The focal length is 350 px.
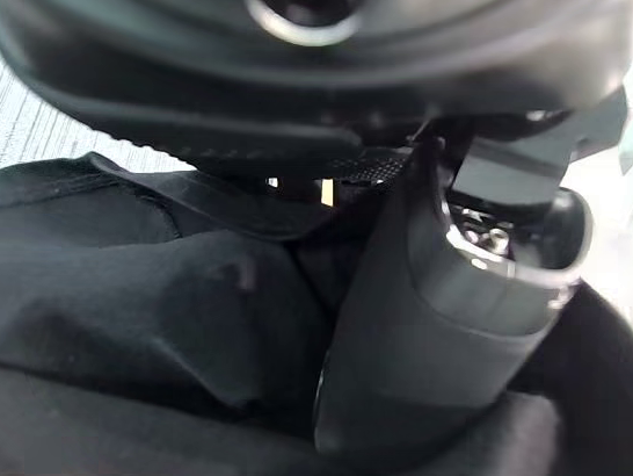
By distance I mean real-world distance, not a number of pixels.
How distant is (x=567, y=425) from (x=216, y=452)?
0.262ft

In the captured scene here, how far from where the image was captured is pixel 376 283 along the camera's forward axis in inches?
2.87

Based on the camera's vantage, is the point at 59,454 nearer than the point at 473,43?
No

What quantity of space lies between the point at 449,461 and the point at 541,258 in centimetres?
4.7

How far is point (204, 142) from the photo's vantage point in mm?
73

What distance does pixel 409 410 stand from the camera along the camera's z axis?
0.075m

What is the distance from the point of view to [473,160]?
63mm

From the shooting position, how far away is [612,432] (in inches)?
2.63

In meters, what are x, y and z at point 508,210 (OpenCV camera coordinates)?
(0.038, -0.005, 0.067)

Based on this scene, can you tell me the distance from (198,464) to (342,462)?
0.109ft

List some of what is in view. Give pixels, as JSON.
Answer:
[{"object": "black cloth", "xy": [123, 338]}]

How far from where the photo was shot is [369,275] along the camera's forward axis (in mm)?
75

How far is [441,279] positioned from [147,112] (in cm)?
5.9

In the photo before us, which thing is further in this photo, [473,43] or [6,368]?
[6,368]

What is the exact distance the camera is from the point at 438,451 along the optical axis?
7.7 centimetres

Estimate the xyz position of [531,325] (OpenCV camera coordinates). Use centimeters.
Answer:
(3.9, 1.6, 6.2)

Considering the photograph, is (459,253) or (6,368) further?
(6,368)

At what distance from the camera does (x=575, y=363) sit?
7.4 cm
